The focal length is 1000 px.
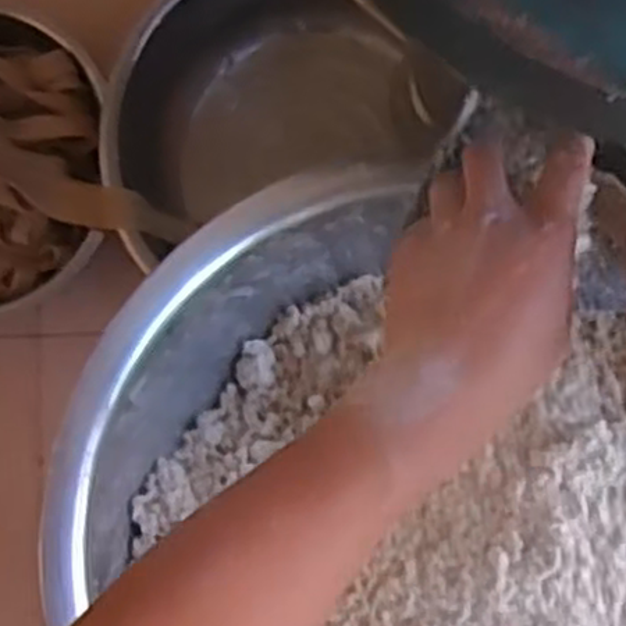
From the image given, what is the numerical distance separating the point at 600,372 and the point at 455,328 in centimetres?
24.9

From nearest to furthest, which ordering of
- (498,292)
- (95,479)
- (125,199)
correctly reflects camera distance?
(498,292), (95,479), (125,199)

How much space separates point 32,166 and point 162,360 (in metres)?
0.762

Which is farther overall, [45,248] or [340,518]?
[45,248]

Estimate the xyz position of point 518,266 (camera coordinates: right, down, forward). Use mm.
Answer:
(89, -20, 453)

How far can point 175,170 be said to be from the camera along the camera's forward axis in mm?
1357

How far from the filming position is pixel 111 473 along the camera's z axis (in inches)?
23.96

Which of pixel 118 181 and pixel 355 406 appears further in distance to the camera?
pixel 118 181

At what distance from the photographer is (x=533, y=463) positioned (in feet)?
2.004

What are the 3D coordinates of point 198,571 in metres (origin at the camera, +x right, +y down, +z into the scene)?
(-0.045, 0.101, 0.386)

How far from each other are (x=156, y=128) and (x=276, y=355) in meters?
0.705

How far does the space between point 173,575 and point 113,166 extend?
3.165 ft

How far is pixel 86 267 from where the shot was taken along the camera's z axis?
1331 mm

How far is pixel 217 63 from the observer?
1375 mm

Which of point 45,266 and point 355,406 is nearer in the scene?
point 355,406

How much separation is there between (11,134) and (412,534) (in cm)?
89.2

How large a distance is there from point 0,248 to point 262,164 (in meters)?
0.388

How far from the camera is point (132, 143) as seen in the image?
1299 mm

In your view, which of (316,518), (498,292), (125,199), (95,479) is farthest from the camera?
(125,199)

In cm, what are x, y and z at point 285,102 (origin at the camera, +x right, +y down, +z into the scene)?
(-4.1, -29.9, 144.7)

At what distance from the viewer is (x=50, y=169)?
1.309 meters

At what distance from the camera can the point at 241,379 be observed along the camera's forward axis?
69.6 centimetres

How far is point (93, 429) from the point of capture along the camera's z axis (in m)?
0.585
